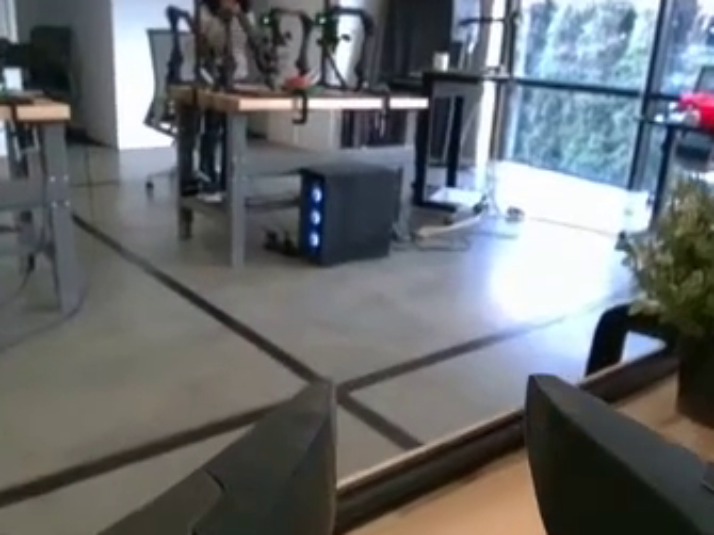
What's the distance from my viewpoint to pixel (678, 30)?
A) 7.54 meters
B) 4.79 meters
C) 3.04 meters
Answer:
B) 4.79 meters
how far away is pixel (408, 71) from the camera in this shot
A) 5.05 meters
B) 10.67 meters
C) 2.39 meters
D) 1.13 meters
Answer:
A) 5.05 meters
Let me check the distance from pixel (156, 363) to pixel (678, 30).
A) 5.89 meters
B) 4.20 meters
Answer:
B) 4.20 meters
